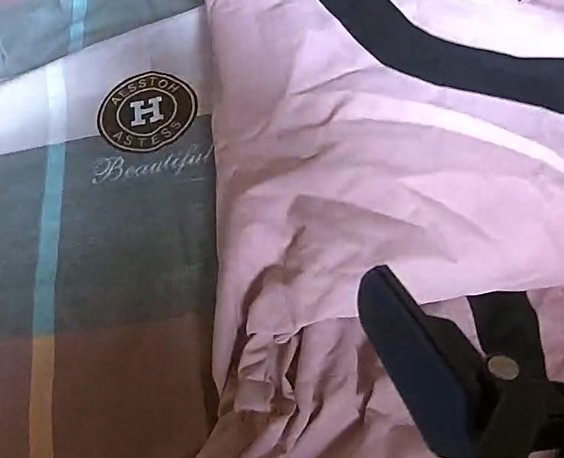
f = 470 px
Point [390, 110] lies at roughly 9.5 in from the camera.
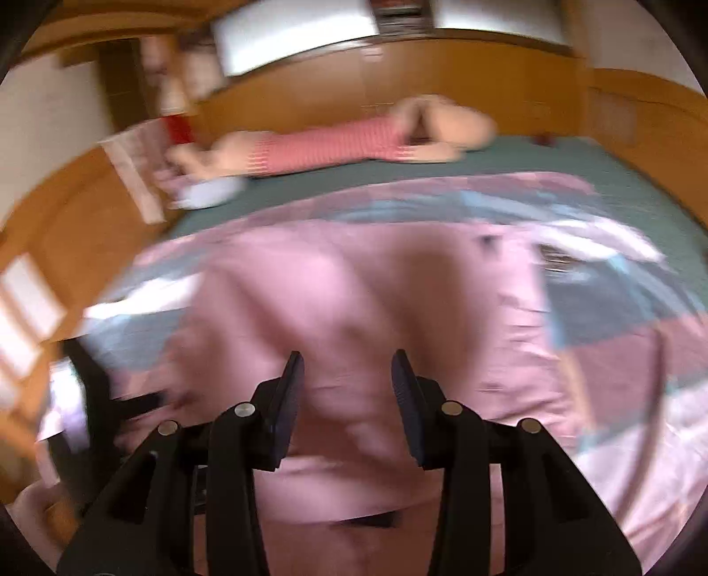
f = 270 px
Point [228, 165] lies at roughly 35.3 in from the camera.
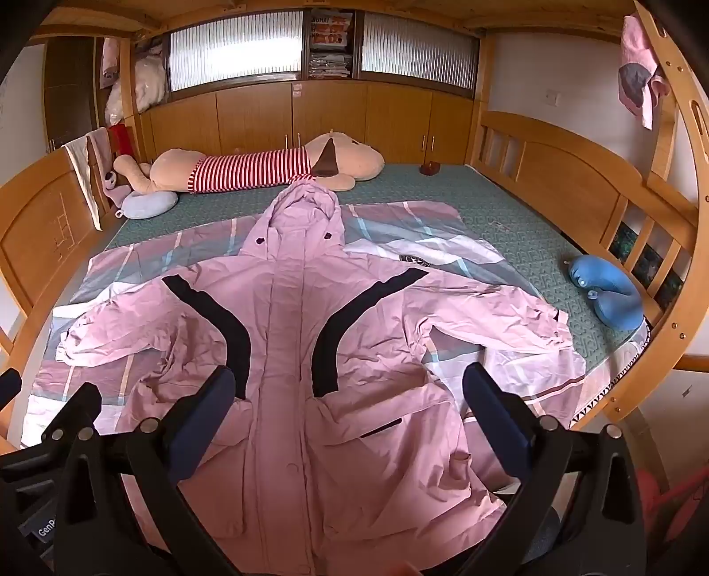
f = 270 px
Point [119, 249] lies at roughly 27.8 in from the camera.
